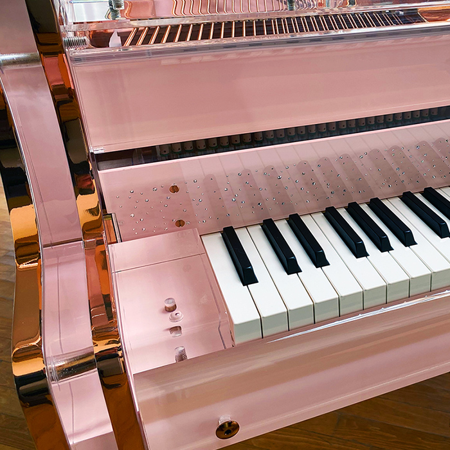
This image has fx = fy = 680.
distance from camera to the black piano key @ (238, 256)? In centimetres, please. 85.2 cm
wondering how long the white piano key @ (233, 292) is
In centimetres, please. 13.4 cm
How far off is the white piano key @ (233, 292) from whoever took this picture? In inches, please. 32.1 in
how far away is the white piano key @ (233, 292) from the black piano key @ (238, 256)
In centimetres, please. 5.5 cm
